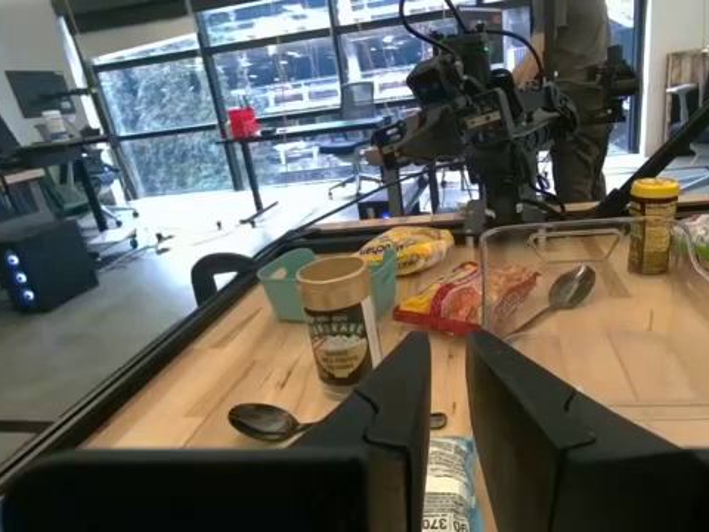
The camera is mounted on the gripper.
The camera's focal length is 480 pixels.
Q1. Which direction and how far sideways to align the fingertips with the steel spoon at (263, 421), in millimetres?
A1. left by 123 millimetres

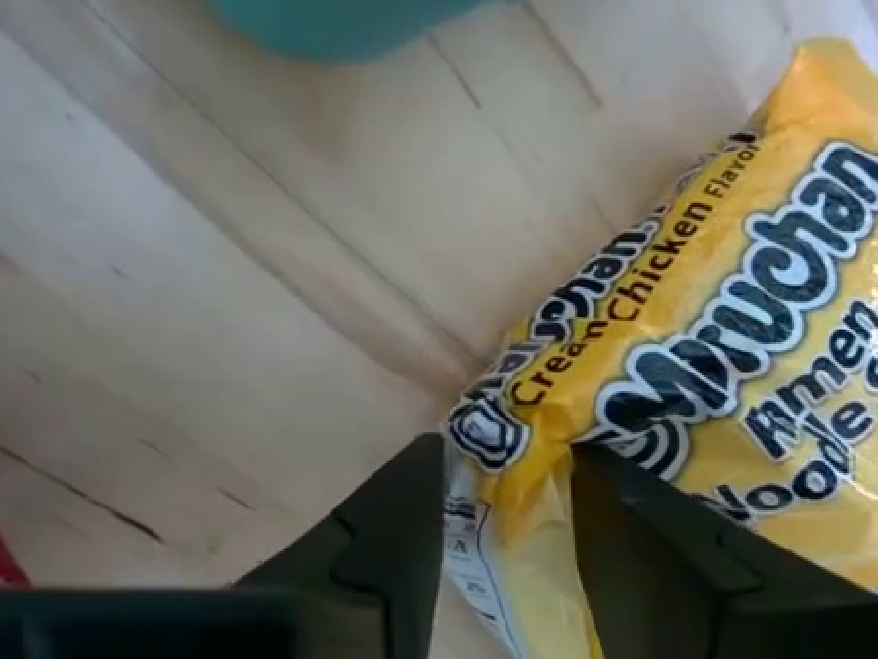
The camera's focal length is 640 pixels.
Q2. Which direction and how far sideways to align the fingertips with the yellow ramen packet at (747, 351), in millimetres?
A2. right by 31 millimetres

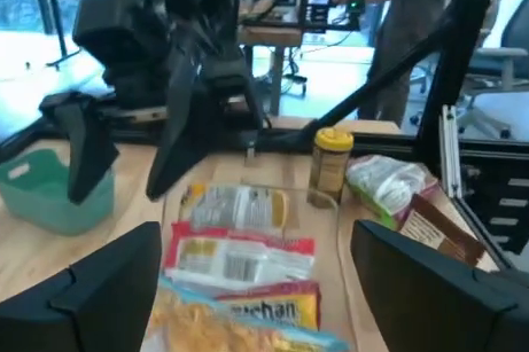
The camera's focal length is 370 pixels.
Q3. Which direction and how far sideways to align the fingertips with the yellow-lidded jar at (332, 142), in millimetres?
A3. right by 125 millimetres

